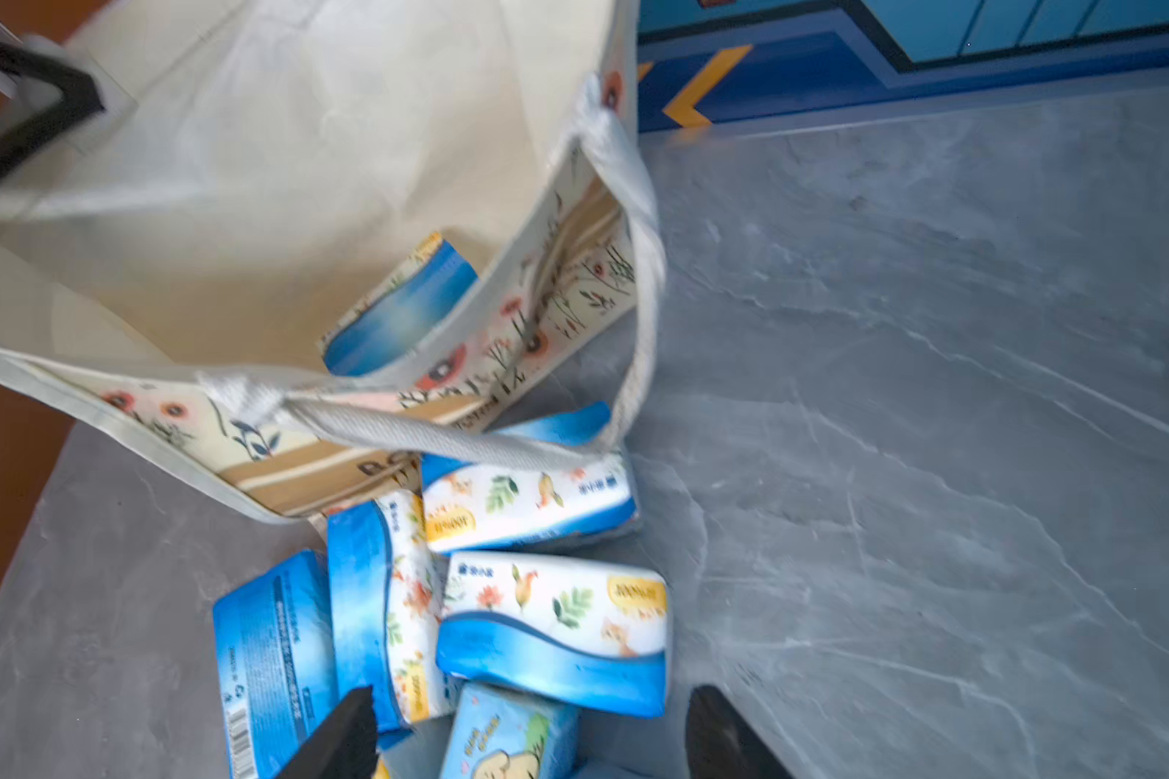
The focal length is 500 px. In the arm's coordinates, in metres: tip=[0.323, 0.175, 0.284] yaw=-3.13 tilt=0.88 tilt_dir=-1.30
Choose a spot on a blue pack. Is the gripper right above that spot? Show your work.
Blue pack: pixel (274, 615)
Spot straight below the gripper: (638, 673)
Offset right in the picture ≈ -0.256 m
Offset up in the picture ≈ 0.028 m
Picture right, in the arm's axes = (cos(yaw), sin(yaw)) = (cos(-3.13), sin(-3.13)) = (-1.000, -0.012)
Picture up, in the arm's axes = (-sin(yaw), cos(yaw)) = (0.012, -1.000)
Move = offset right × picture right + offset up × picture up = -0.256 × (-1.000, -0.012) + 0.028 × (0.012, -1.000) = (0.256, -0.025) m
Target = tip + move = (0.323, 0.175) + (0.256, -0.025) = (0.579, 0.150) m
Length of the move = √(0.256² + (-0.025)²) = 0.257 m
Lined up (within 0.02 m)? 0.257 ≥ 0.02, so no
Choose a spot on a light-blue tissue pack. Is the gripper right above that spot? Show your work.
Light-blue tissue pack: pixel (510, 756)
Spot straight below the gripper: (638, 673)
Offset right in the picture ≈ -0.065 m
Offset up in the picture ≈ -0.037 m
Picture right, in the arm's axes = (cos(yaw), sin(yaw)) = (cos(-3.13), sin(-3.13)) = (-1.000, -0.012)
Picture up, in the arm's axes = (-sin(yaw), cos(yaw)) = (0.012, -1.000)
Move = offset right × picture right + offset up × picture up = -0.065 × (-1.000, -0.012) + (-0.037) × (0.012, -1.000) = (0.065, 0.038) m
Target = tip + move = (0.323, 0.175) + (0.065, 0.038) = (0.388, 0.213) m
Length of the move = √(0.065² + 0.038²) = 0.075 m
Lined up (within 0.02 m)? 0.075 ≥ 0.02, so no
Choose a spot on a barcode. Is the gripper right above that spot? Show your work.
Barcode: pixel (240, 734)
Spot straight below the gripper: (638, 673)
Offset right in the picture ≈ -0.266 m
Offset up in the picture ≈ -0.042 m
Picture right, in the arm's axes = (cos(yaw), sin(yaw)) = (cos(-3.13), sin(-3.13)) = (-1.000, -0.012)
Picture up, in the arm's axes = (-sin(yaw), cos(yaw)) = (0.012, -1.000)
Move = offset right × picture right + offset up × picture up = -0.266 × (-1.000, -0.012) + (-0.042) × (0.012, -1.000) = (0.265, 0.045) m
Target = tip + move = (0.323, 0.175) + (0.265, 0.045) = (0.588, 0.220) m
Length of the move = √(0.265² + 0.045²) = 0.269 m
Lined up (within 0.02 m)? 0.269 ≥ 0.02, so no
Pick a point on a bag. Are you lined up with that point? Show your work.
Bag: pixel (308, 133)
Spot straight below the gripper: (638, 673)
Offset right in the picture ≈ -0.188 m
Offset up in the picture ≈ 0.309 m
Picture right, in the arm's axes = (cos(yaw), sin(yaw)) = (cos(-3.13), sin(-3.13)) = (-1.000, -0.012)
Picture up, in the arm's axes = (-sin(yaw), cos(yaw)) = (0.012, -1.000)
Move = offset right × picture right + offset up × picture up = -0.188 × (-1.000, -0.012) + 0.309 × (0.012, -1.000) = (0.192, -0.307) m
Target = tip + move = (0.323, 0.175) + (0.192, -0.307) = (0.515, -0.132) m
Length of the move = √(0.192² + (-0.307)²) = 0.362 m
Lined up (within 0.02 m)? 0.362 ≥ 0.02, so no
